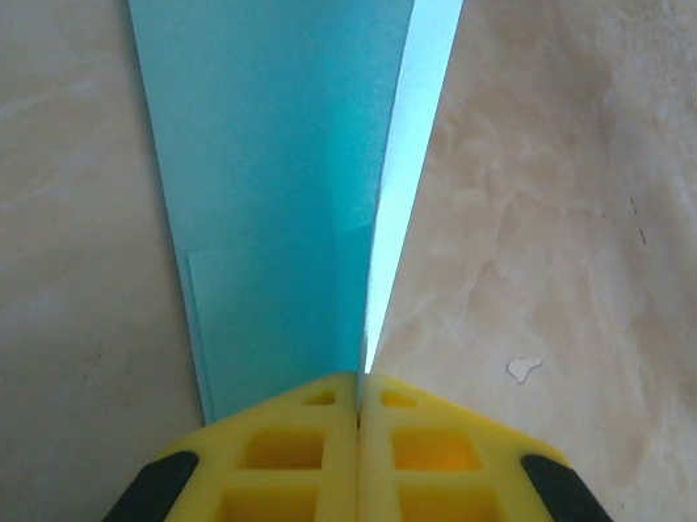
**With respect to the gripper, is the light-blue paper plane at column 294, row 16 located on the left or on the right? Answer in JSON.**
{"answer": "left"}

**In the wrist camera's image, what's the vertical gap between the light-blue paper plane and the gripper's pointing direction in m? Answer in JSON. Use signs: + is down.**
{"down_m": -0.060}

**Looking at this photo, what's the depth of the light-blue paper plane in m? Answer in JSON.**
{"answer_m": 0.120}

